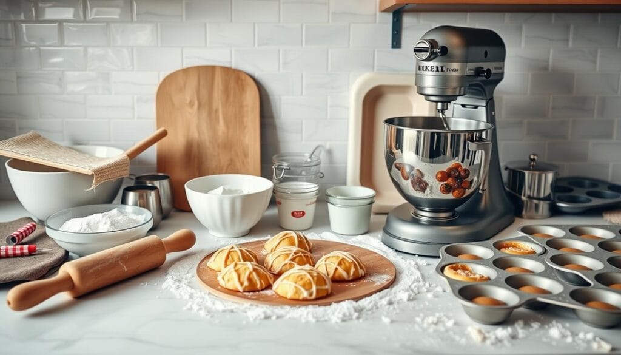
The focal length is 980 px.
### How far back from the lens is the stainless steel mixer bowl at (435, 157)?
[1] 2.84 m
[2] 1.65 m
[2] 1.65 m

### Can you tell if the glass bowl of flour at (97, 226) is more than 4 m away from the camera?
[1] No
[2] Yes
[1] No

### What distance is there between the white mixing bowl at (59, 185) and the metal canister with lid at (531, 187)?
[1] 0.60 m
[2] 0.40 m
[3] 0.90 m
[4] 0.26 m
[3] 0.90 m

### What's the as-the-crow-flies distance from the stand mixer at (449, 147) to the glass bowl of flour at (97, 226)?
[1] 0.61 m
[2] 1.21 m
[1] 0.61 m

### Is it the metal canister with lid at (531, 187) or the stand mixer at (449, 147) that's closer to the camera?
[1] the stand mixer
[2] the metal canister with lid
[1] the stand mixer

### Work out how far point (316, 43) is from the camera's viewpoint.
[1] 3.91 m
[2] 1.00 m
[3] 1.97 m
[4] 7.74 m
[3] 1.97 m

